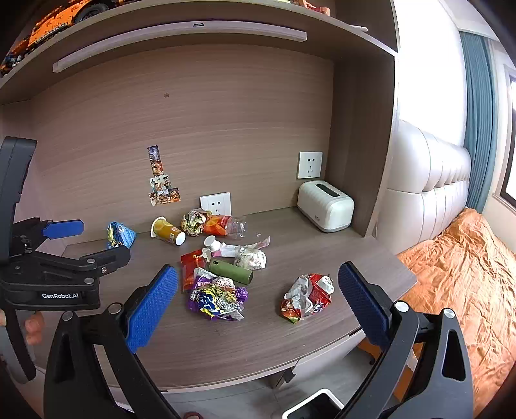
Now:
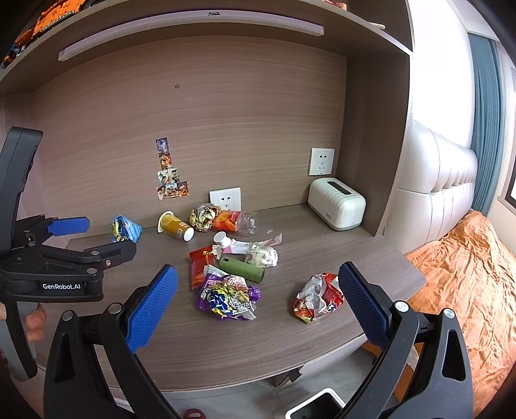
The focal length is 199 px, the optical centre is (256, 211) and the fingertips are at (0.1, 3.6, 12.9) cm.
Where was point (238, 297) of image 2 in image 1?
[225, 297]
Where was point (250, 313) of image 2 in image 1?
[237, 313]
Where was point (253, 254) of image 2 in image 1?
[241, 256]
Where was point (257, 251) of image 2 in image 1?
[245, 254]
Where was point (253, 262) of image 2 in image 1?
[241, 264]
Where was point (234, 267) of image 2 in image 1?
[223, 270]
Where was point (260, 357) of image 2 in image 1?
[249, 356]
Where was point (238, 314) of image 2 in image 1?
[225, 313]
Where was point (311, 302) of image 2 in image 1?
[298, 302]
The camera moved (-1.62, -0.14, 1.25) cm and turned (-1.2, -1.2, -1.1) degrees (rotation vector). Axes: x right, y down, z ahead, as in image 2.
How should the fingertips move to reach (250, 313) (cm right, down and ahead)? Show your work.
Same point in image 1: (237, 313)
Lens distortion: too large to triangulate
Estimated depth ≈ 27.5 cm
Right of the camera ≈ -1.0 cm
Down from the camera ≈ 15.6 cm
From the fingertips = (right, down, depth) - fingertips = (-1.0, 15.6, 27.5) - (0.1, 3.6, 12.9) = (-1.1, 12.0, 14.6) cm
If I closed now, would that point be between the fingertips? no
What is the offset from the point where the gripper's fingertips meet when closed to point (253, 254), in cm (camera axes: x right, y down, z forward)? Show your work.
Same point in image 1: (241, 256)
Lens distortion: small
With the camera's turn undone = (241, 256) rotated by (1.2, 1.2, 1.1) degrees = (244, 251)
Disparity in x = 244 - 253 = -9 px, too small to triangulate
Estimated depth ≈ 38.1 cm
Right of the camera = (x - centre x) * depth / focal length = (253 - 256) * 38.1 / 199 = -0.6 cm
Down from the camera = (y - centre y) * depth / focal length = (254 - 211) * 38.1 / 199 = 8.2 cm
From the fingertips = (right, down, depth) - fingertips = (-0.6, 8.2, 38.1) - (0.1, 3.6, 12.9) = (-0.7, 4.6, 25.2) cm
If I closed now, would that point be between the fingertips? no
